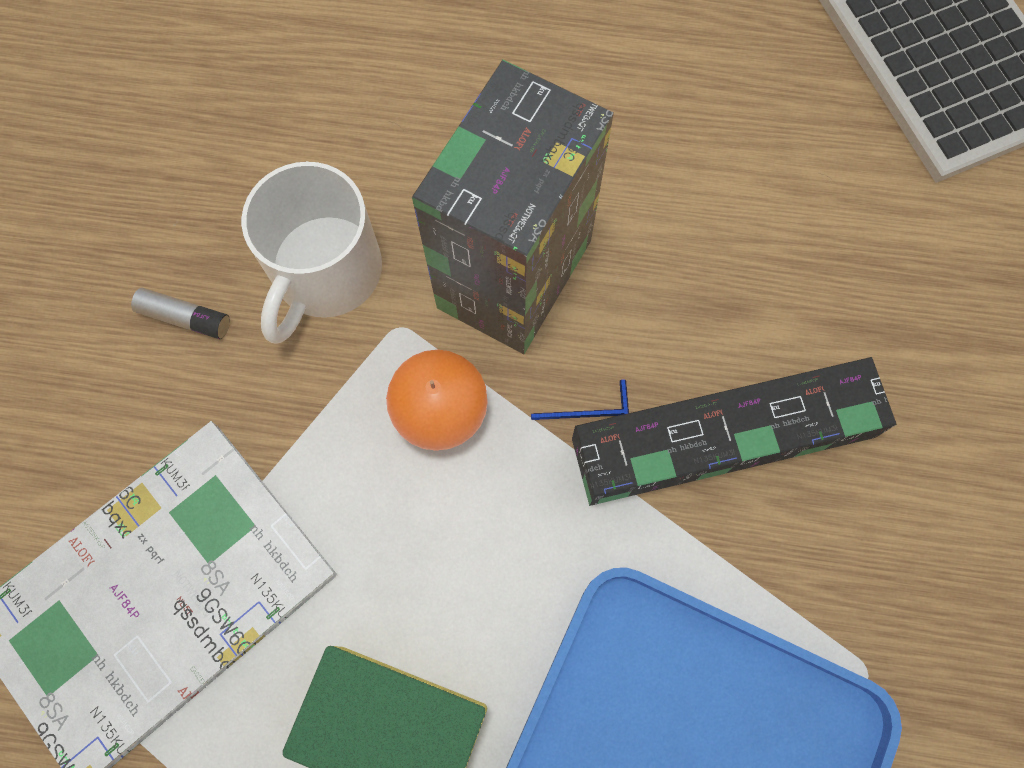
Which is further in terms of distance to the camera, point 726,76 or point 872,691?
point 726,76

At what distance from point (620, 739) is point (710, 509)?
0.16 metres

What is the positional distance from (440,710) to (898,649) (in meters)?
0.29

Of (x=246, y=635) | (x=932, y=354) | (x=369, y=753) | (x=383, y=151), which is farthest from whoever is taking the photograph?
(x=383, y=151)

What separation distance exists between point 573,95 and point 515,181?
0.205 ft

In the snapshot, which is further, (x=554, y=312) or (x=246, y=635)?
(x=554, y=312)

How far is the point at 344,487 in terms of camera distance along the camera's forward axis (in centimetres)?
61.6

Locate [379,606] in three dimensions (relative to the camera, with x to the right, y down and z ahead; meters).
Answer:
(-0.085, 0.143, 0.594)

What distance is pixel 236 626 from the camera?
1.890 ft

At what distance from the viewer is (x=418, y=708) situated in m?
0.54

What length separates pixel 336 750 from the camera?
1.742 feet

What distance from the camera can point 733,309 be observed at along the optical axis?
25.66 inches

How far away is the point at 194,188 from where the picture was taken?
68.1 cm

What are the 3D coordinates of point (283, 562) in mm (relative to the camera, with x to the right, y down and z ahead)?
(-146, 114, 587)

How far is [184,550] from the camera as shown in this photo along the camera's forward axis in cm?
59.0

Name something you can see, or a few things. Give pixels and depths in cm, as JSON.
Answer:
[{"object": "battery", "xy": [180, 313], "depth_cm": 63.4}, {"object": "sponge", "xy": [380, 718], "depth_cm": 53.6}]

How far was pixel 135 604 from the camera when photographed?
1.903 feet

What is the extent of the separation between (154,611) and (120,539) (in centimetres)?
5.2
